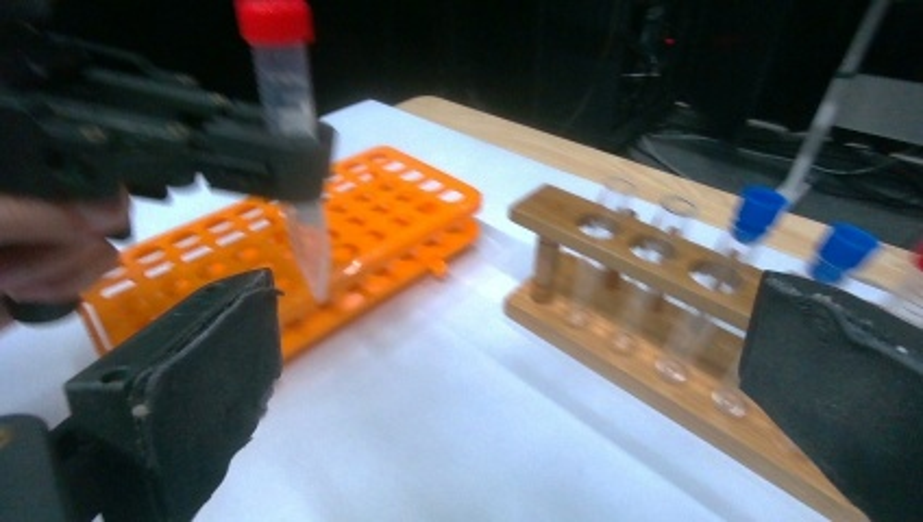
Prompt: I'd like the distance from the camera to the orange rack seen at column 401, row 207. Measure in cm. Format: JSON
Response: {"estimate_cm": 32.9}

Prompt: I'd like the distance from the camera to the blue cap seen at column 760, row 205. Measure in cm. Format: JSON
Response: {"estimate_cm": 18.4}

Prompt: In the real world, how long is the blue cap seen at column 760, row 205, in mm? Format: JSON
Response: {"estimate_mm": 23}

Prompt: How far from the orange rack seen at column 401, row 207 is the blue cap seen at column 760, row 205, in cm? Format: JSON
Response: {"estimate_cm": 21.6}

